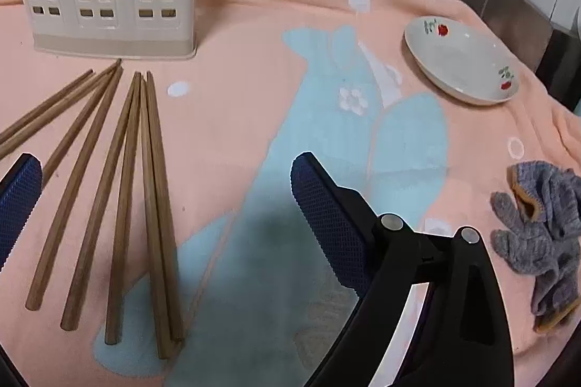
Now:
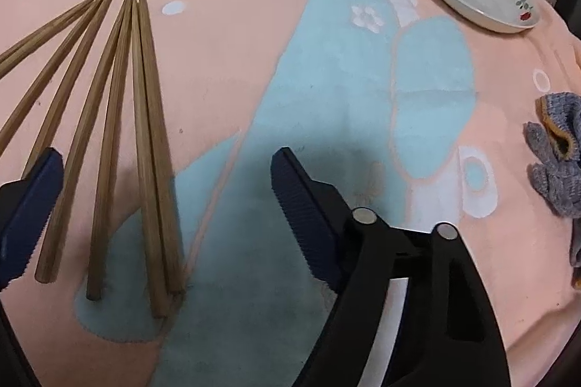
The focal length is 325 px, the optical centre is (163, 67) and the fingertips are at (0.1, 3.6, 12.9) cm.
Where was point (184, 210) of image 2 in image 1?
[185, 275]
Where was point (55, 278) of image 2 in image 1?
[77, 327]
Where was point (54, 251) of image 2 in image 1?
[76, 305]
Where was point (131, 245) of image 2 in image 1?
[142, 302]
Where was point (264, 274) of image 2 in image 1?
[248, 327]
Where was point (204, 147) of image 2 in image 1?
[202, 223]
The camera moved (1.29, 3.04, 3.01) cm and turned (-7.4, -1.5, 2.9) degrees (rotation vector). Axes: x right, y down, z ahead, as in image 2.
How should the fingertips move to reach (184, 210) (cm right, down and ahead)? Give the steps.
Same point in image 1: (185, 275)
Lens distortion: too large to triangulate
Depth by eye ≈ 14.7 cm
Right of the camera ≈ 1.0 cm
Down from the camera ≈ 7.0 cm
Offset = (right, down, depth) − fingertips = (1.0, 7.0, 14.7) − (0.1, 3.6, 12.9) = (0.9, 3.4, 1.8) cm
Between the fingers? no
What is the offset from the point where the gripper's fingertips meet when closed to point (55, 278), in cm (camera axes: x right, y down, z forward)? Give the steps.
Same point in image 1: (77, 327)
Lens distortion: noticeable, but triangulation still works here
With the camera's turn undone = (77, 327) rotated by (7.4, 1.5, -2.9) degrees = (104, 266)
Parallax in x = 104 − 55 = 49 px
Pixels from centre = 104 − 163 = -59 px
Depth = (focal length × move right − pixels from centre × move ahead) / parallax = (325 × 1.29 − (-59) × 3.01) / 49 = (419.25 − (-177.59)) / 49 = 596.84 / 49 = 12.2 cm
Right of the camera ≈ -5.1 cm
Down from the camera ≈ 9.9 cm
Offset = (right, down, depth) − fingertips = (-5.1, 9.9, 12.2) − (0.1, 3.6, 12.9) = (-5.2, 6.3, -0.7) cm
Between the fingers? no
